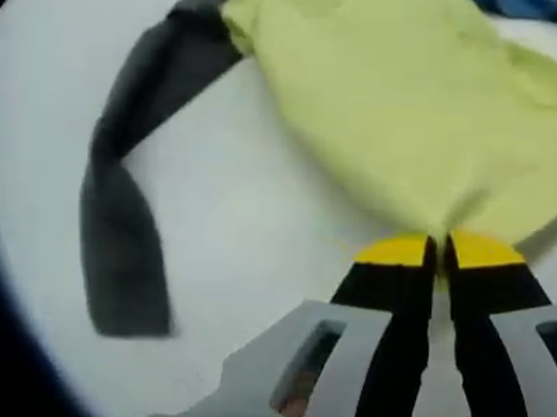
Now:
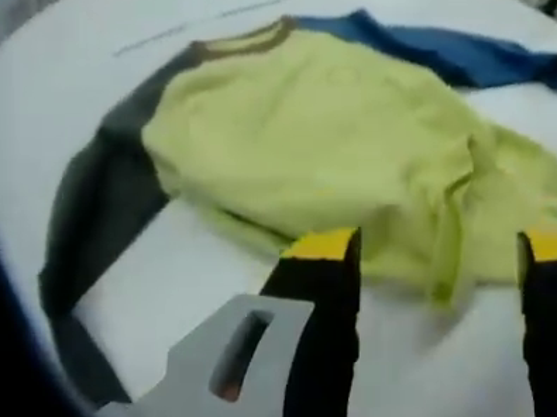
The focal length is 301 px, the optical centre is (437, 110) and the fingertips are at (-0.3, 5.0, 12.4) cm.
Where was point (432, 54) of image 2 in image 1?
out of view
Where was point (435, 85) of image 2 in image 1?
[471, 6]
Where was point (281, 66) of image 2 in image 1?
out of view
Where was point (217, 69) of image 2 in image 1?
out of view
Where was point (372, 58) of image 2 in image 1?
out of view
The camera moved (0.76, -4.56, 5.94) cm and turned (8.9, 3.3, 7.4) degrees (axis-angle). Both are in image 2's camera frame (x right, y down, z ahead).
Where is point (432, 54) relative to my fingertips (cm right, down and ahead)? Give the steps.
Match in image 1: out of view, so can't triangulate
Depth by eye ≈ 30.7 cm
Right of the camera = (x - centre x) × depth / focal length = (432 - 437) × 30.7 / 301 = -0.5 cm
Down from the camera = (y - centre y) × depth / focal length = (54 - 110) × 30.7 / 301 = -5.7 cm
From the fingertips = (right, down, depth) - fingertips = (-0.5, -5.7, 30.7) - (-0.3, 5.0, 12.4) = (-0.2, -10.7, 18.3) cm
Between the fingers? no
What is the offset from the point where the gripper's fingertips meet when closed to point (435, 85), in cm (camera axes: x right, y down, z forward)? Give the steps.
Match in image 1: (471, 6)
Lens distortion: too large to triangulate
Depth by eye ≈ 28.2 cm
Right of the camera = (x - centre x) × depth / focal length = (435 - 437) × 28.2 / 301 = -0.2 cm
Down from the camera = (y - centre y) × depth / focal length = (85 - 110) × 28.2 / 301 = -2.3 cm
From the fingertips = (right, down, depth) - fingertips = (-0.2, -2.3, 28.2) - (-0.3, 5.0, 12.4) = (0.1, -7.3, 15.8) cm
Between the fingers? no
